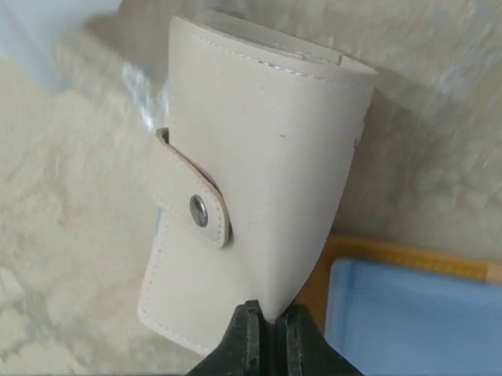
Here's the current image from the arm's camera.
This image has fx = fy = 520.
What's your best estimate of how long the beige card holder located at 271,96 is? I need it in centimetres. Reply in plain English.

Probably 10.4 centimeters.

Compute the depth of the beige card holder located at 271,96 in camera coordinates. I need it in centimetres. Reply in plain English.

That's 12.0 centimeters.

